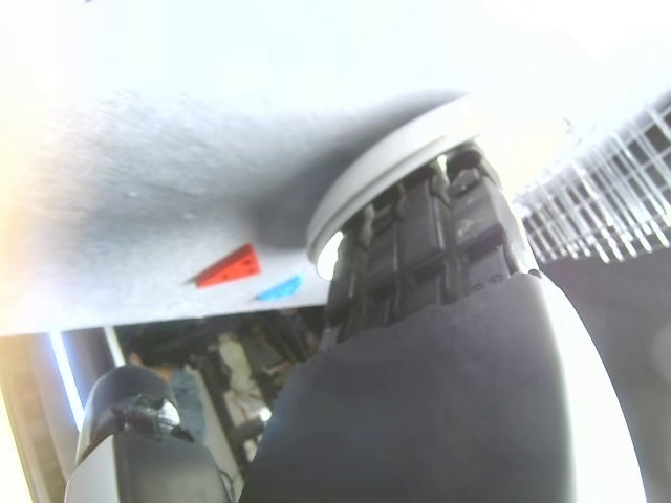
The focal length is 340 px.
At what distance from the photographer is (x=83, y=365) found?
17.61 inches

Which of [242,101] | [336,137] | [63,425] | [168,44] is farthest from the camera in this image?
[63,425]

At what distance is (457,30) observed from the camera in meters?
0.143

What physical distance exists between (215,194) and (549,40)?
0.192 meters

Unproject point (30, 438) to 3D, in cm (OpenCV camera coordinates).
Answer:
(-35.3, 18.4, 35.9)

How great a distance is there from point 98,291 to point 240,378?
1840 millimetres

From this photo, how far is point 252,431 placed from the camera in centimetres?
181.3

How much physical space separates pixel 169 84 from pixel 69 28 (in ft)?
0.091

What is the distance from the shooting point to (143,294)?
0.232 metres

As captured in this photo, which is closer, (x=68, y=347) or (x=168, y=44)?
(x=168, y=44)

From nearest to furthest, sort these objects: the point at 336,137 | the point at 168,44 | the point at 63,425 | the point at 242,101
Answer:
1. the point at 168,44
2. the point at 242,101
3. the point at 336,137
4. the point at 63,425

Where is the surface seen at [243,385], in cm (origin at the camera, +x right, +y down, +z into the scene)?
(-62.5, 63.7, 186.3)

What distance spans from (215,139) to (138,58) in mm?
43

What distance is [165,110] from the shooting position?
0.366 ft

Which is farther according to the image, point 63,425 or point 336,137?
point 63,425

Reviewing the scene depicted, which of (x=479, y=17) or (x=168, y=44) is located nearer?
(x=168, y=44)

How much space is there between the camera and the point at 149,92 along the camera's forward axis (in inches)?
4.06

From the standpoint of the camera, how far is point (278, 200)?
0.661 feet

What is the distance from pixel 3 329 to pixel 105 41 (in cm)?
18.8

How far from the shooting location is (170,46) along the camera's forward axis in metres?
0.094

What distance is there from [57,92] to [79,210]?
5.7 centimetres

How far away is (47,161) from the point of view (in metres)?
0.107

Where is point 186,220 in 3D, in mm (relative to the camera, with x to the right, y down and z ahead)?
(-88, -24, 175)
